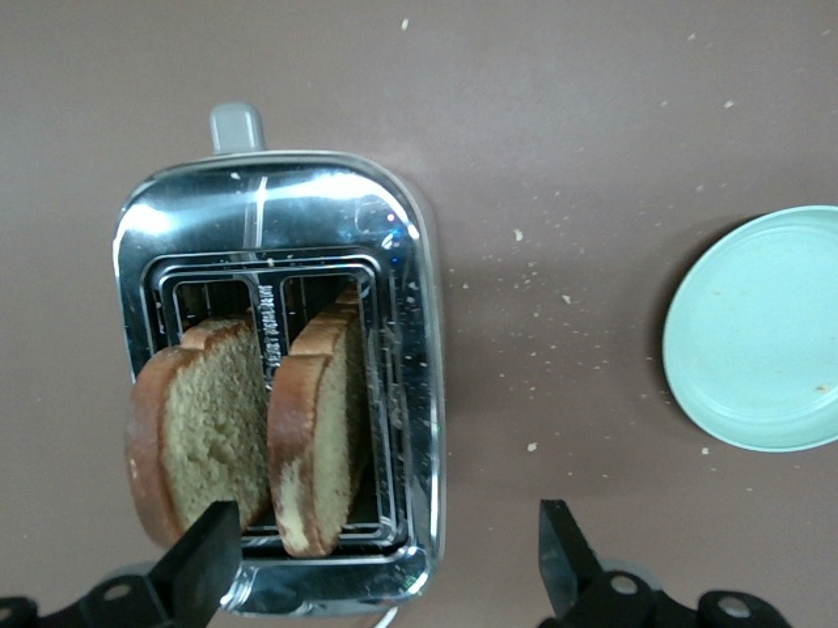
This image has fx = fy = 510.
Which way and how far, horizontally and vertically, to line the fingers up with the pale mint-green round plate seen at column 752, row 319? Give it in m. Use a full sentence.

The sideways and vertical offset from the gripper's axis to the pale mint-green round plate is 0.277 meters to the right and 0.040 meters up.

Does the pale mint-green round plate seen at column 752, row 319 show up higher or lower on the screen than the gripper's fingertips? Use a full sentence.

The pale mint-green round plate seen at column 752, row 319 is higher in the picture.

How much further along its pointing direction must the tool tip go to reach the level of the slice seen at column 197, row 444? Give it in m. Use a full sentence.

Projected onto the approach axis, the distance from the fingertips to the slice seen at column 197, row 444 comes to 0.059 meters.

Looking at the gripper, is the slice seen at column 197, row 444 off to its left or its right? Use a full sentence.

To center on the slice seen at column 197, row 444, the arm must translate left.

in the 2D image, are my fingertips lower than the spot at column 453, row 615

No.

